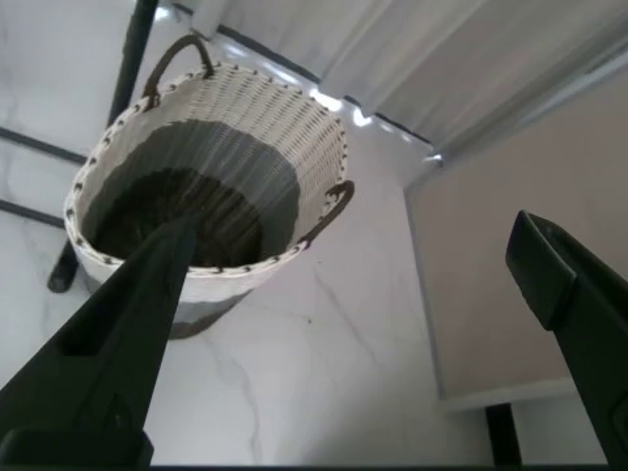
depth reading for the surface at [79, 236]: 19 inches
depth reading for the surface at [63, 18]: 43 inches
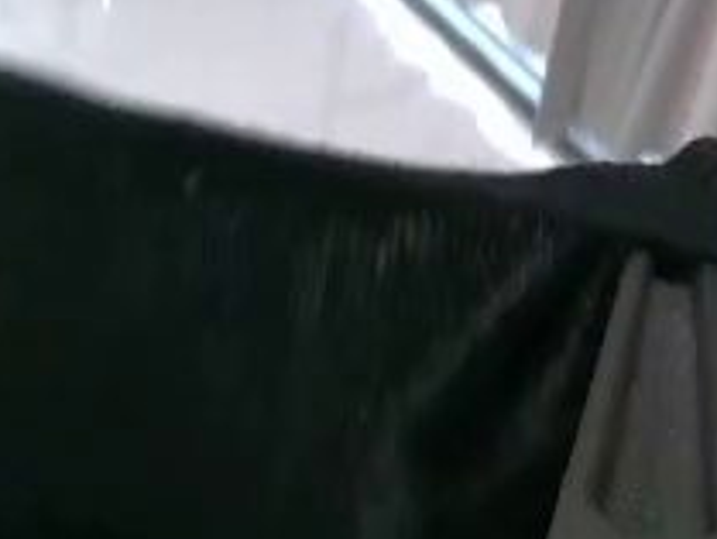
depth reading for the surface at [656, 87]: 79 inches
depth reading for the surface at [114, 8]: 98 inches
